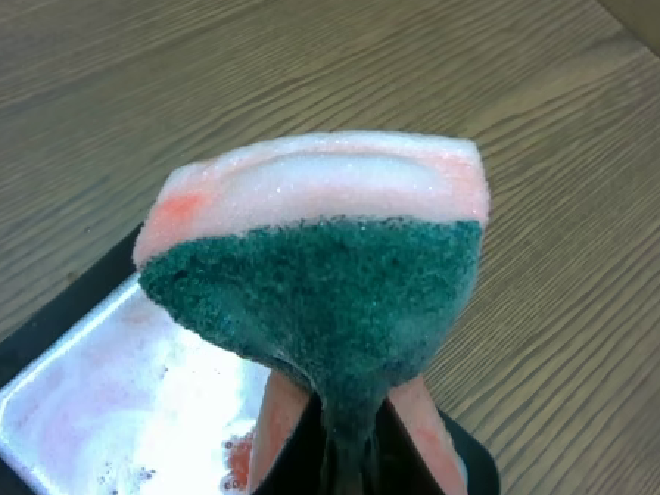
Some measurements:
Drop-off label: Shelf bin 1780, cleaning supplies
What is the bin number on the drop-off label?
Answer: 1780
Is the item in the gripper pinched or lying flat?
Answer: Pinched
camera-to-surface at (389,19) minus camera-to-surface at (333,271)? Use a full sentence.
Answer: With the surface at (333,271) set to zero depth, the surface at (389,19) sits at 36.5 cm.
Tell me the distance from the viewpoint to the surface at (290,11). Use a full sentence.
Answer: Looking through the camera, the surface at (290,11) is about 43.0 cm away.
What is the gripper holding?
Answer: The gripper is holding a pink-and-green sponge.
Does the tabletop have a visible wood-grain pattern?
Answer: Yes, it does.
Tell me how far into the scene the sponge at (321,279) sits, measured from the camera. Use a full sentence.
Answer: Looking through the camera, the sponge at (321,279) is about 7.5 cm away.
